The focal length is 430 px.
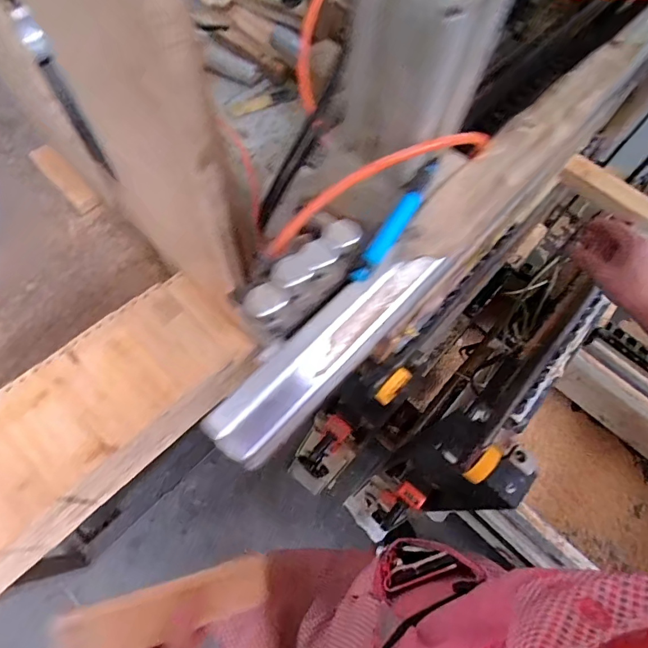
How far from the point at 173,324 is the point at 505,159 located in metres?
0.538

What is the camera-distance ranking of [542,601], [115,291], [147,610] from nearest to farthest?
[542,601] → [147,610] → [115,291]

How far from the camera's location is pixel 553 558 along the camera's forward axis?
1019 millimetres

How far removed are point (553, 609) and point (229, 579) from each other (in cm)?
30.4

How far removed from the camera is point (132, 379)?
0.645 metres

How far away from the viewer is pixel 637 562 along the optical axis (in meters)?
1.271

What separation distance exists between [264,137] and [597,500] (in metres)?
1.458

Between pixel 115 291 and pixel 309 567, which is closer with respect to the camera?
pixel 309 567

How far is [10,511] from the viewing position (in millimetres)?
555

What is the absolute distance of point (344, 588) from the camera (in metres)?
0.680

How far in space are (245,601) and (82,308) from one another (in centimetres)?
63.8

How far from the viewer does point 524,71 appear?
2.075ft

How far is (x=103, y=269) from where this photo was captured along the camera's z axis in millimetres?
860

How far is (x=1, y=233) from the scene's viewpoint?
34.04 inches

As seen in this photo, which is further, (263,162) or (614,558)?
(614,558)

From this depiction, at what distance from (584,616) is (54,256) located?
963 mm

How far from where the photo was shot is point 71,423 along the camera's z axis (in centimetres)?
61.7

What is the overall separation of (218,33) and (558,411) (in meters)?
1.450

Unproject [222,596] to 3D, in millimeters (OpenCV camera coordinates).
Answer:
(-93, 251, 411)

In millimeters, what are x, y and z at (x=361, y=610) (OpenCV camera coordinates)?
(42, 306, 470)

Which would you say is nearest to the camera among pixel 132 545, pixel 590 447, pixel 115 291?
pixel 115 291

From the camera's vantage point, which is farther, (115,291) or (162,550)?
(162,550)

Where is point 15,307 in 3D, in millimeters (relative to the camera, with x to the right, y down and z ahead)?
(-577, -32, 827)
